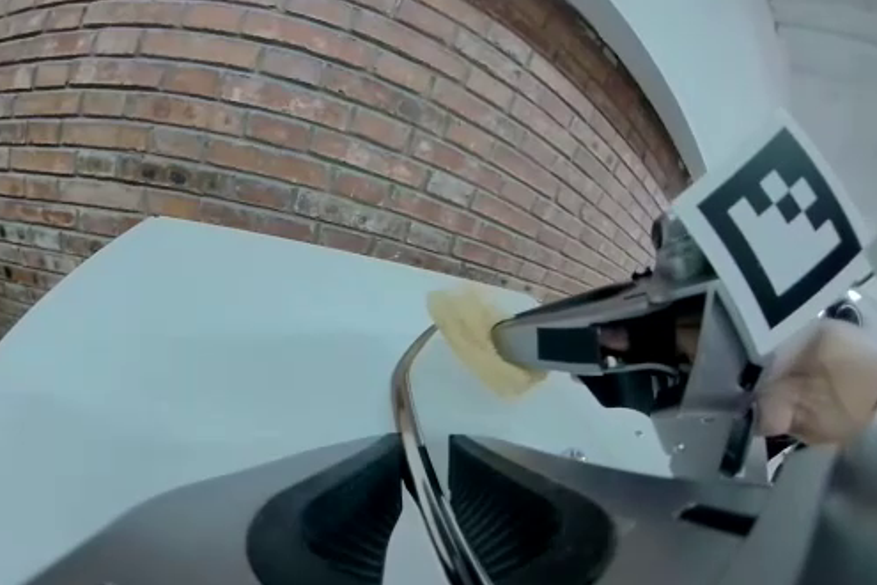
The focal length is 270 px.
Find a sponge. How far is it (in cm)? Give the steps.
Pixel: (465, 316)
Edge pixels: (449, 291), (521, 392)
Apparent size = sqrt((521 - 449)**2 + (392 - 291)**2) = 124 px
Actual size ~ 8.5 cm
Distance from the camera = focal length * actual size / apparent size = 270 * 8.5 / 124 = 18.5 cm
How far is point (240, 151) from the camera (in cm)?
39.6
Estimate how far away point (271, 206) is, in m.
0.469
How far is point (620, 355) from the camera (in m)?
0.114
